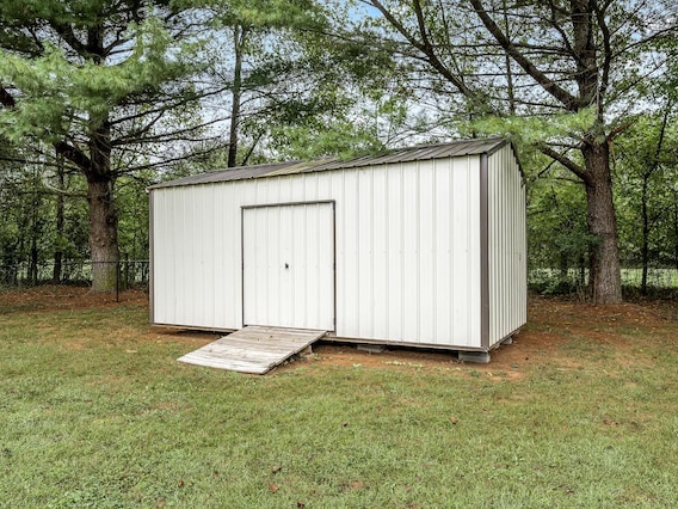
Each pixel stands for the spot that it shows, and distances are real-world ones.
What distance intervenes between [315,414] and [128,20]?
8750 mm

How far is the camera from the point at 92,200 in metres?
10.4

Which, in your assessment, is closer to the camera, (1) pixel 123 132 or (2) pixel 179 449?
(2) pixel 179 449

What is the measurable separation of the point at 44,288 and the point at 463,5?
1134 centimetres

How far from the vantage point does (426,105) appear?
8.58 m

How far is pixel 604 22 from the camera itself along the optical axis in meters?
7.13

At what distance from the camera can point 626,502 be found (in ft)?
7.30

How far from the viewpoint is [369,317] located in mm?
5320

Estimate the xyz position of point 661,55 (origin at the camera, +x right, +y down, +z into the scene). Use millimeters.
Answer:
(4978, -3066, 7605)

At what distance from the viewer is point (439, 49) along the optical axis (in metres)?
7.78

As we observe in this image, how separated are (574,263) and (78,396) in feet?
30.6

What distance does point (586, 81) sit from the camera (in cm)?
797

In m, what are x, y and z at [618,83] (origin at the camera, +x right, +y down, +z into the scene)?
(4.36, -2.67, 7.68)

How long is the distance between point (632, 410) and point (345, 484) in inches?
91.3

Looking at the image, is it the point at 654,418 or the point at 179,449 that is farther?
the point at 654,418

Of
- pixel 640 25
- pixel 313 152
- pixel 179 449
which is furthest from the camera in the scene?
pixel 640 25

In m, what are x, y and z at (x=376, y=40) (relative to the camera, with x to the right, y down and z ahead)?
(0.56, -3.21, 7.30)

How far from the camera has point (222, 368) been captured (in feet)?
15.1

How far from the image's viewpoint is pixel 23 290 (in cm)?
1153

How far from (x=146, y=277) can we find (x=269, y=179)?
7797 millimetres

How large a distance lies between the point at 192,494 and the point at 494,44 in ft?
23.5

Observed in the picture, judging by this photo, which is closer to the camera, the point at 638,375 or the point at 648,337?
the point at 638,375

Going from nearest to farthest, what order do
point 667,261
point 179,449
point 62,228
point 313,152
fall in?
point 179,449, point 313,152, point 667,261, point 62,228
